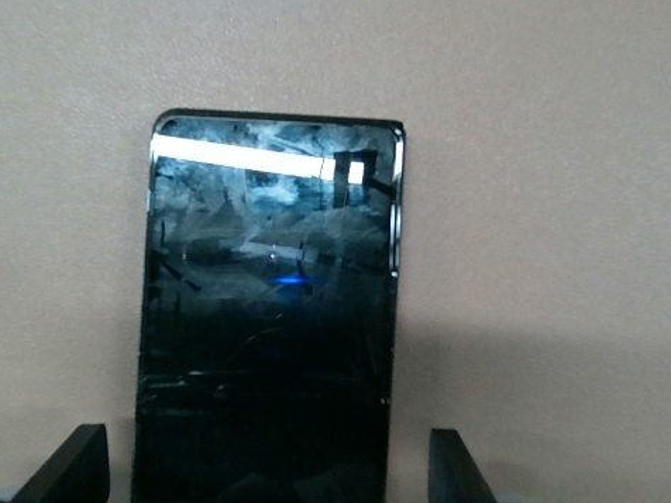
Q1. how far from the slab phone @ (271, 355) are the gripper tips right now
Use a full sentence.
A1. The separation between the fingertips and the slab phone @ (271, 355) measures 3.1 centimetres.

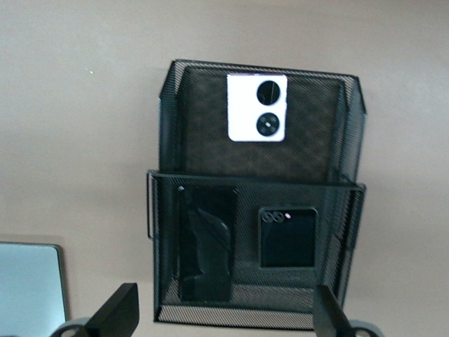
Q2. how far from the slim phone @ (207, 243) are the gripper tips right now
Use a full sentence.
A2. The separation between the fingertips and the slim phone @ (207, 243) measures 22.0 centimetres.

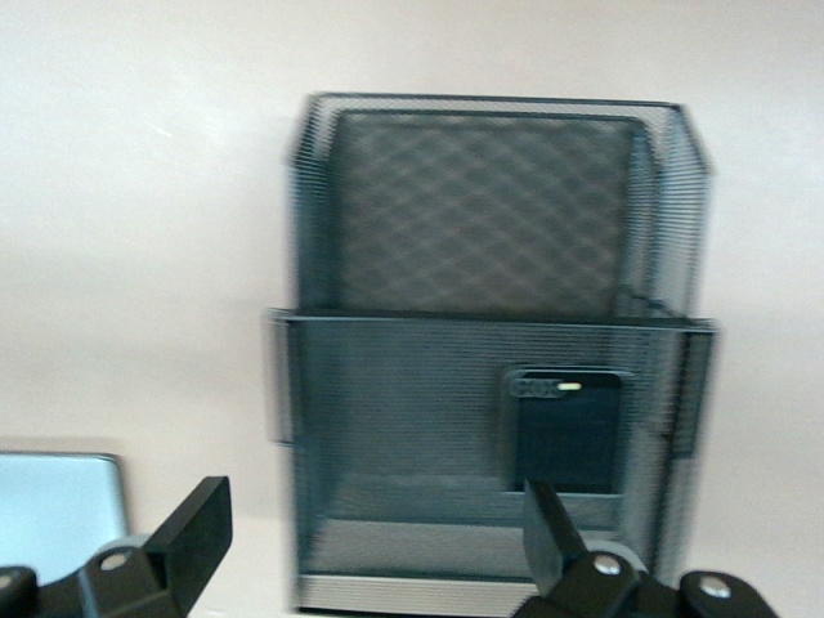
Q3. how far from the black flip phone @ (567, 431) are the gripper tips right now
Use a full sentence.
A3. The separation between the fingertips and the black flip phone @ (567, 431) measures 16.9 centimetres.

